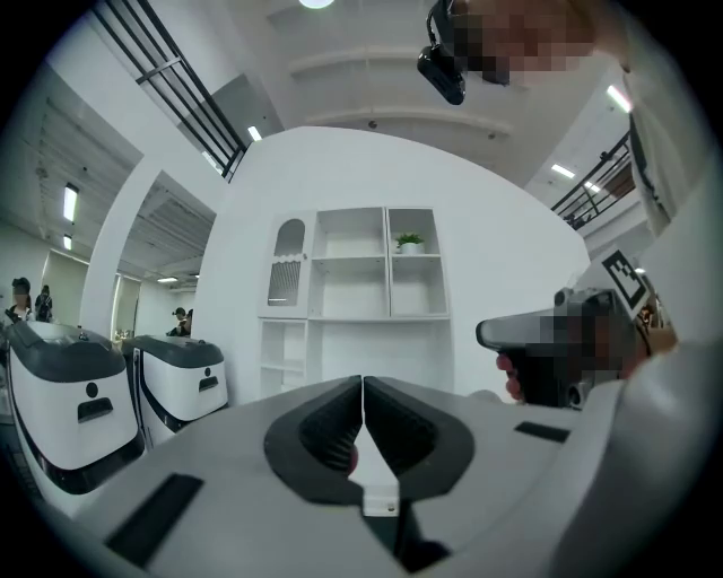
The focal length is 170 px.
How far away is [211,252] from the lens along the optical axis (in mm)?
1357

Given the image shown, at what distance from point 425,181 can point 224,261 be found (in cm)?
190.2

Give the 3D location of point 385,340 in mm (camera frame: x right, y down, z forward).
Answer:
(158, 305, 1002)

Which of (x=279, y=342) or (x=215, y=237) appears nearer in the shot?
(x=279, y=342)

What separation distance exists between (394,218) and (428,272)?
398mm

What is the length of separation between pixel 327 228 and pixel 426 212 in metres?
0.660

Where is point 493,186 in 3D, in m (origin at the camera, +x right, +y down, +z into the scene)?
(1.232, -0.957, 1.191)

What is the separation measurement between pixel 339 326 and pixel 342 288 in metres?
0.248

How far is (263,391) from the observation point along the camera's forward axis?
2.600 feet

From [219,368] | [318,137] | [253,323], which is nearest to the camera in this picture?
[219,368]

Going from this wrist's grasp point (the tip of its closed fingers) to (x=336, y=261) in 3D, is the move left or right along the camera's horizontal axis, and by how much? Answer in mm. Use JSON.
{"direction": "left", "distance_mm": 138}

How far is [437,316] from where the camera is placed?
0.761 meters

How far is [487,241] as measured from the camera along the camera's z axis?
1072 mm

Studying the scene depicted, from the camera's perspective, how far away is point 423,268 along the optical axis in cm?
98.4

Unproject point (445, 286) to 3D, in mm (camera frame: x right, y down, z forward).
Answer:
(428, -20, 794)

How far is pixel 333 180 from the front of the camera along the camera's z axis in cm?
134.9

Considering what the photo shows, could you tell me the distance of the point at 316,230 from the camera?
98.0 centimetres

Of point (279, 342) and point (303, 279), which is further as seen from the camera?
point (279, 342)

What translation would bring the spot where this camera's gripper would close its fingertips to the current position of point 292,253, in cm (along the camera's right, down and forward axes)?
(-39.1, -26.3, 80.9)

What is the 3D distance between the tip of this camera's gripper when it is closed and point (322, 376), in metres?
1.029

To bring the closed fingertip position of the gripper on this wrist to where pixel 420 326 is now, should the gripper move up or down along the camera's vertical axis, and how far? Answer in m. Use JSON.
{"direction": "down", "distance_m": 0.171}

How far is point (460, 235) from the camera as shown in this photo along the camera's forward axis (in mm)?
1103

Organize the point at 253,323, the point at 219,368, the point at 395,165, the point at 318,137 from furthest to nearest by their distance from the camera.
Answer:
the point at 318,137, the point at 395,165, the point at 253,323, the point at 219,368

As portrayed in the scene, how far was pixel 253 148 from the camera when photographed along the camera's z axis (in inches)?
70.23

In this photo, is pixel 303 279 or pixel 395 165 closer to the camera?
pixel 303 279

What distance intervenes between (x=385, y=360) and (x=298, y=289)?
2.124 feet

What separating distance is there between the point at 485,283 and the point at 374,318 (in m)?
0.829
